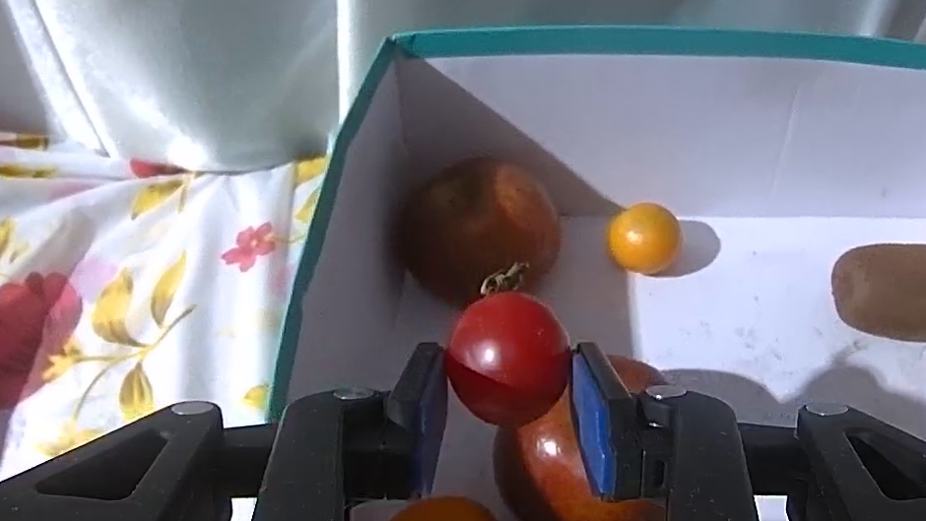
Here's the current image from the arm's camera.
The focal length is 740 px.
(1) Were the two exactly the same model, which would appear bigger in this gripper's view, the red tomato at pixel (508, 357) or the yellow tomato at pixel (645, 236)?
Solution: the red tomato
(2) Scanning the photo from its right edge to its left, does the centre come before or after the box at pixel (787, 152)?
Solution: after
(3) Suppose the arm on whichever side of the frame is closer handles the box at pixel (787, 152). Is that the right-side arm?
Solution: yes
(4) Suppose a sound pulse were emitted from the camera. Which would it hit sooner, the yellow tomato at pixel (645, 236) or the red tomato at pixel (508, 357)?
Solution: the red tomato
